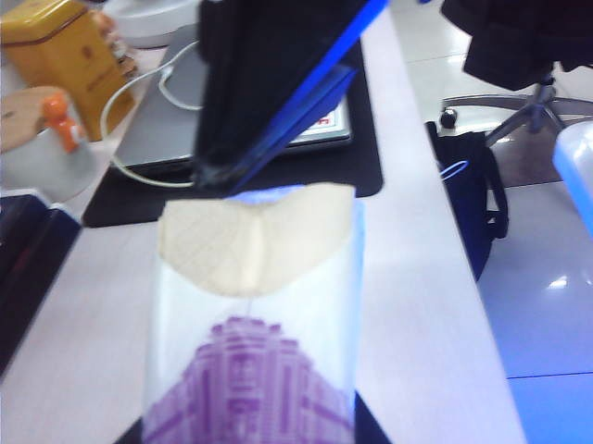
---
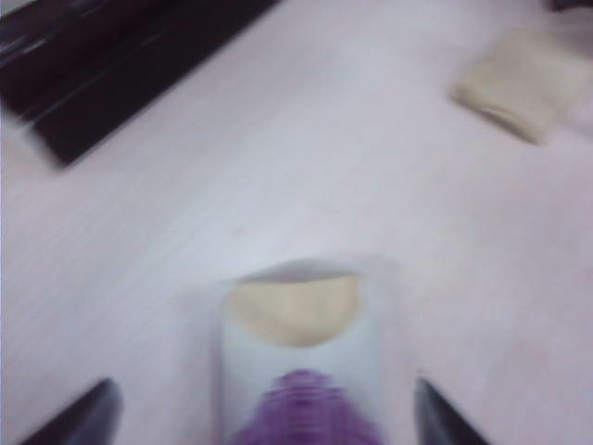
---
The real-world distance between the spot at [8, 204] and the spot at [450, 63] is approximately 23cm.
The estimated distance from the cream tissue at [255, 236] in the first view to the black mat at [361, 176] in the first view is 27cm.
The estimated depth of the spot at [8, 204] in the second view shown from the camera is 18cm.
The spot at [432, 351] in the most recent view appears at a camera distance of 15cm.
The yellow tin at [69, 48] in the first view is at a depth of 43cm.
